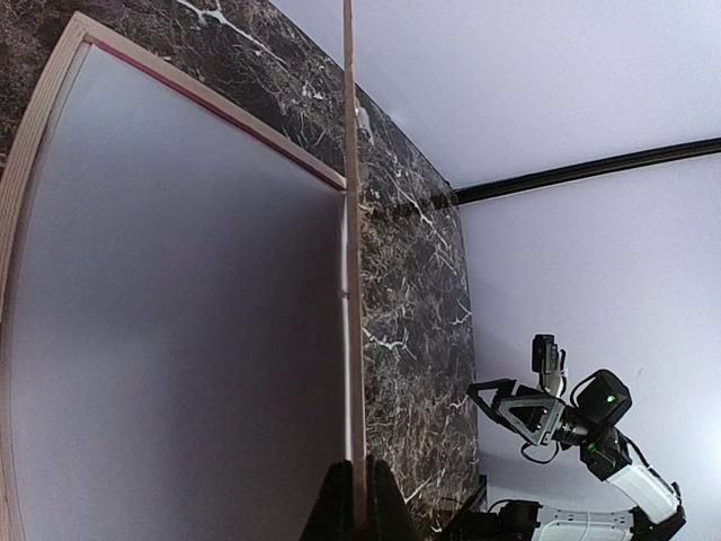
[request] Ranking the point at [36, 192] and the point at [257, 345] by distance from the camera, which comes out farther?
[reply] Probably the point at [257, 345].
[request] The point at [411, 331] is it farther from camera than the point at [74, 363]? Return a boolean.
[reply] true
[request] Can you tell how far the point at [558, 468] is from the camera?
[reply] I'd say 28.9 in.
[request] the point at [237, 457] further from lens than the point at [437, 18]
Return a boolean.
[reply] false
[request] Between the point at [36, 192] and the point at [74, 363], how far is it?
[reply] That's roughly 3.7 in.
